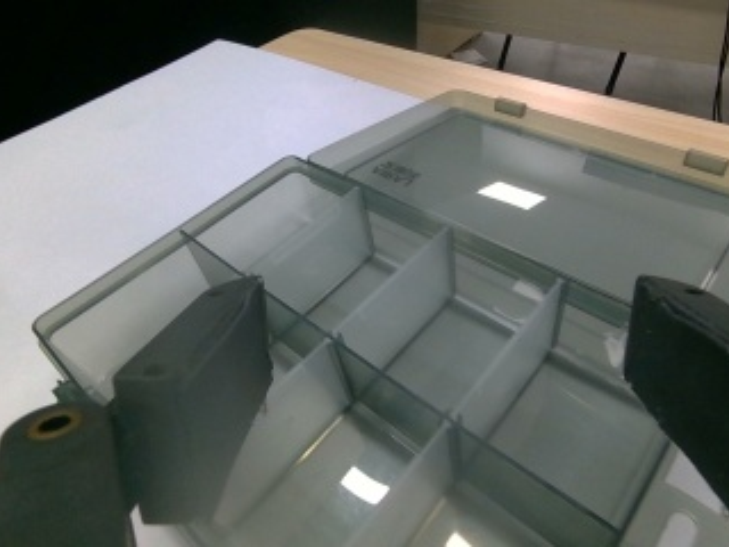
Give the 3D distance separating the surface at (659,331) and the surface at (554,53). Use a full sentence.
The vector from the surface at (659,331) to the surface at (554,53) has a length of 2.076 meters.
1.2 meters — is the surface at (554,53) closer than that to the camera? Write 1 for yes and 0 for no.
0
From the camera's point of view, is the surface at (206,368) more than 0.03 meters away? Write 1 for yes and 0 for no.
1
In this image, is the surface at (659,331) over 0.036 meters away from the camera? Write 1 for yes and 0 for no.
1
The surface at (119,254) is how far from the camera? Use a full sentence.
The surface at (119,254) lies at roughly 0.282 meters from the camera.
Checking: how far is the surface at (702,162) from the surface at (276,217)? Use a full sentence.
The Euclidean distance from the surface at (702,162) to the surface at (276,217) measures 0.215 meters.
